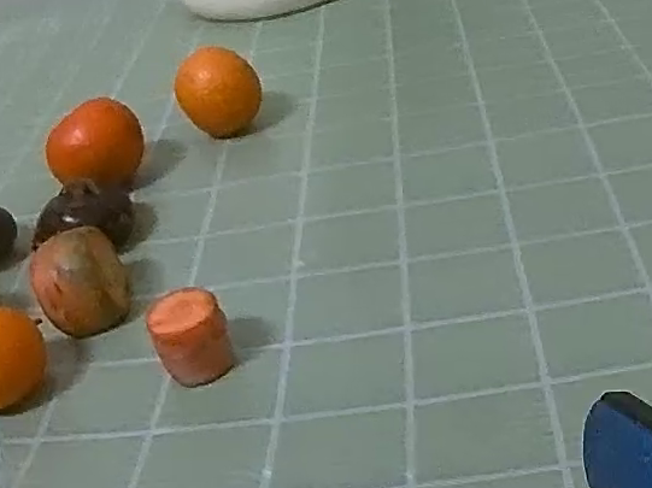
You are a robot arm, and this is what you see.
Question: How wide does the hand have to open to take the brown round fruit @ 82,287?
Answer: 3.1 cm

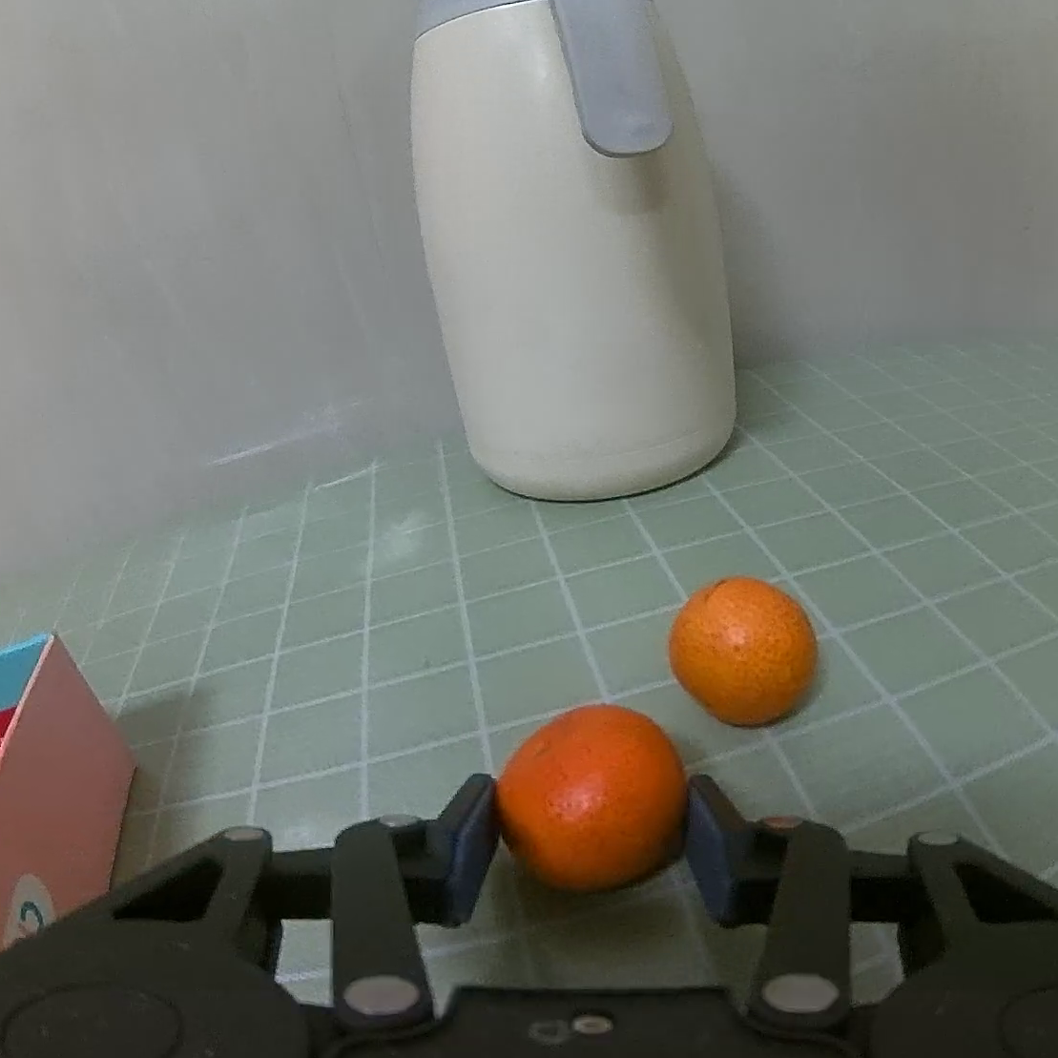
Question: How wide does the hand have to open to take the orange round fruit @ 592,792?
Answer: 3.8 cm

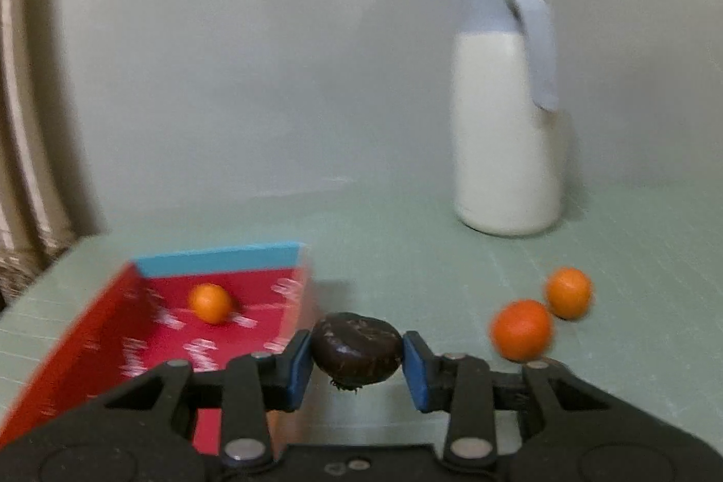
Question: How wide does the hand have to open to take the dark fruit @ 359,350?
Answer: 3.1 cm

